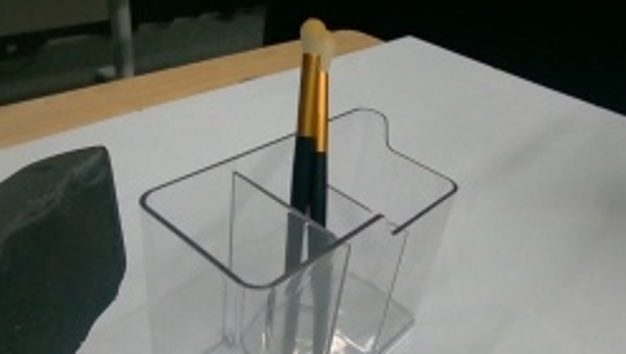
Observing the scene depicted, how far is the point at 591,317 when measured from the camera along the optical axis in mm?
305

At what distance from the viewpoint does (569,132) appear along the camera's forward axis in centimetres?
52.4

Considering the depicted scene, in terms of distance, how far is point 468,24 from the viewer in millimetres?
1080

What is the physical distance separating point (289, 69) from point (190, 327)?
46.4cm

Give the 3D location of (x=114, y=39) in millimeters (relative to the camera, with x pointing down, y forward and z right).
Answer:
(-463, 1890, -664)

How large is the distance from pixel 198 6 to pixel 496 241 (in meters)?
2.588

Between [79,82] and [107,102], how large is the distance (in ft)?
5.567

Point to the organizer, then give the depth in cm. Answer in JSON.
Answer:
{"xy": [193, 307], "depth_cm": 18.0}

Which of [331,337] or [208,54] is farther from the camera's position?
[208,54]

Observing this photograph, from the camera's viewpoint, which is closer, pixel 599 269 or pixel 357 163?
pixel 357 163

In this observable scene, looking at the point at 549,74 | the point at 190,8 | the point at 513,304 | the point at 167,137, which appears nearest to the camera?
the point at 513,304

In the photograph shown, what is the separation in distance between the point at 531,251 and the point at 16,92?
1.975 meters

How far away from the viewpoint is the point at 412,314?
10.85 inches

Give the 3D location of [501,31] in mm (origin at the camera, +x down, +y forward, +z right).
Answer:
(-275, 1022, 358)

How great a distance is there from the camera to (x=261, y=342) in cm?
17.0

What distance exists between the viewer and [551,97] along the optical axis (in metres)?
0.599

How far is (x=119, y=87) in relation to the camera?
53.3cm

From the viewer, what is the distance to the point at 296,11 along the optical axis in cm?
154.6
